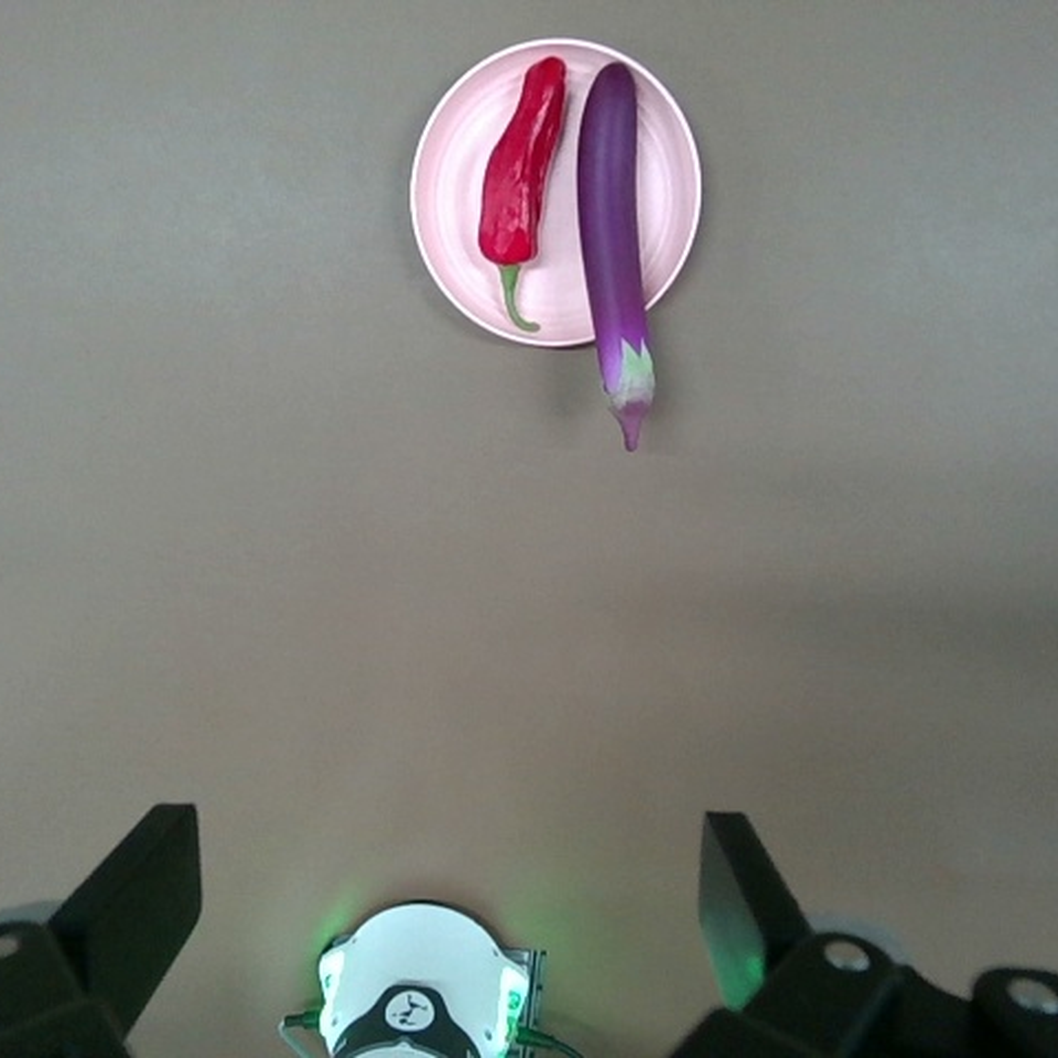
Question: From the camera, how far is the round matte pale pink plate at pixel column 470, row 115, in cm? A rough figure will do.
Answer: 58 cm.

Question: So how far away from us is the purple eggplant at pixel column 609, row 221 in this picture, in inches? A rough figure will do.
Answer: 22 in.

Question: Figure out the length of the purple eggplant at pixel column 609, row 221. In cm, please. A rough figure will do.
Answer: 24 cm.

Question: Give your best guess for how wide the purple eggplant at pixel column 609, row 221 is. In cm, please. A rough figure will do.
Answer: 4 cm.

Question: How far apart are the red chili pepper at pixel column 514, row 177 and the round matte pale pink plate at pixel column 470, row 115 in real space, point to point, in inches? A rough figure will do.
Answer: 2 in.

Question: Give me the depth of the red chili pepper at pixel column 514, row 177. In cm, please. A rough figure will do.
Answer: 57 cm.

